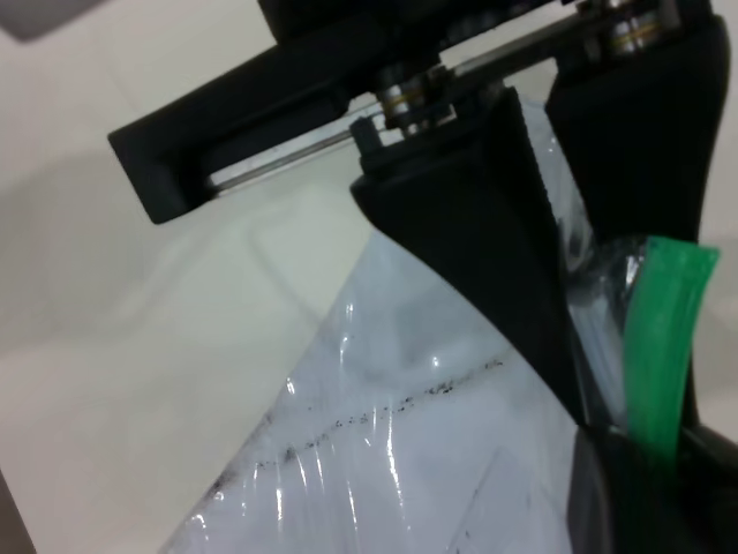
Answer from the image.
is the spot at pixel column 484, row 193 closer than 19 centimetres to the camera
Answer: Yes
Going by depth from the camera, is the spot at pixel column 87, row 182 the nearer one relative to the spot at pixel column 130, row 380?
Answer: No
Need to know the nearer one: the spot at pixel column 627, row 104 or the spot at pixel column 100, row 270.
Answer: The spot at pixel column 627, row 104
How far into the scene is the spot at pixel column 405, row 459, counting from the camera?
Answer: 27.8 centimetres
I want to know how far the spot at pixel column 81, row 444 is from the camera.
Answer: 35.4 centimetres
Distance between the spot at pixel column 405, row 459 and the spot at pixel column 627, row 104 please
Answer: 19.7 centimetres
